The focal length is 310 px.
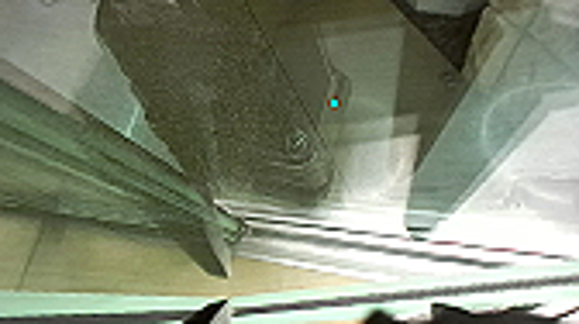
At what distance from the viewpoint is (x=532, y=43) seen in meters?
0.171

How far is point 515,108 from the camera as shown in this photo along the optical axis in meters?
0.212

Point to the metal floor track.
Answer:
(370, 246)
